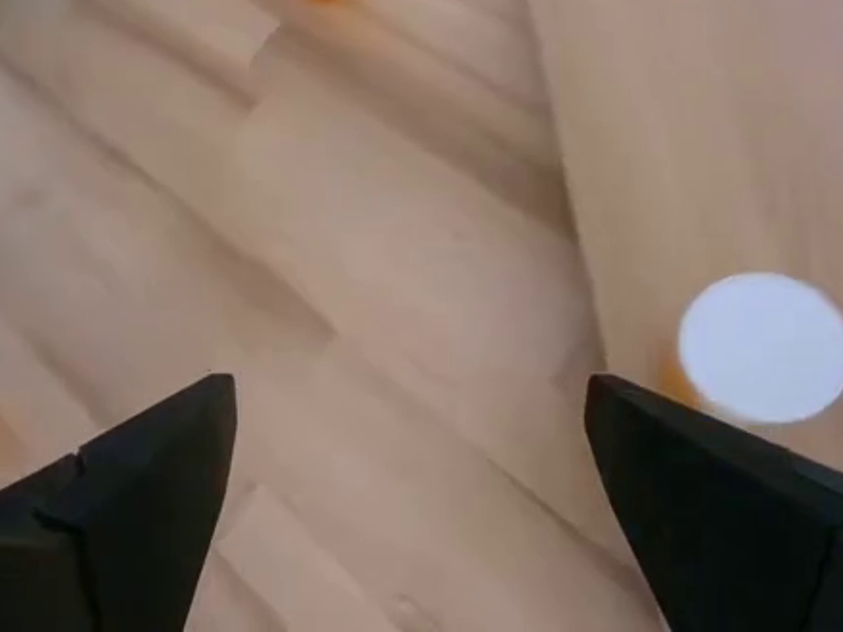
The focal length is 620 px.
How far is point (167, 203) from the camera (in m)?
0.400
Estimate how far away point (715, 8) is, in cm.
27.4
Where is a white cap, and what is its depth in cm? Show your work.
Position in the image: (767, 334)
Edges: (767, 274), (767, 422)
Span in the image = 422 - 274 = 148 px
Real span ≈ 4.4 cm
Distance = focal length * real span / span in the image = 620 * 4.4 / 148 = 18.4 cm
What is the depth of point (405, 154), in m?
0.356
